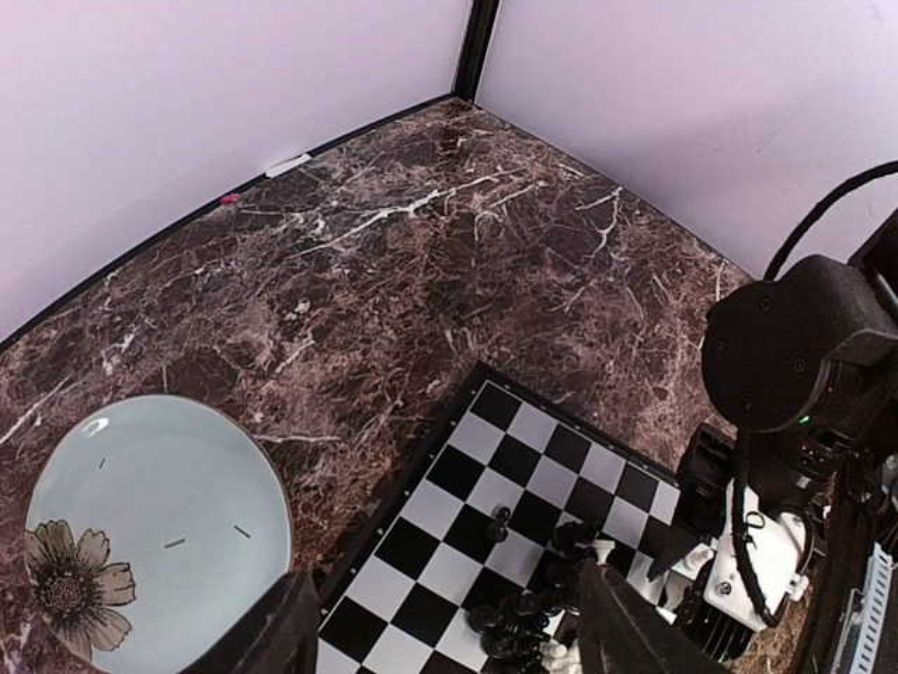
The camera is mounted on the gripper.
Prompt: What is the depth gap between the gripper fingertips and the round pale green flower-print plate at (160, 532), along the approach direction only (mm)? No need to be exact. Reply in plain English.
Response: Estimated 126 mm.

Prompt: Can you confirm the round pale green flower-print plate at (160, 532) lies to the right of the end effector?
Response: nope

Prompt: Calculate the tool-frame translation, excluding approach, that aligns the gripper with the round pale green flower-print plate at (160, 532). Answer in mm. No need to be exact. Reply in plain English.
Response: Go 185 mm left and 137 mm down.

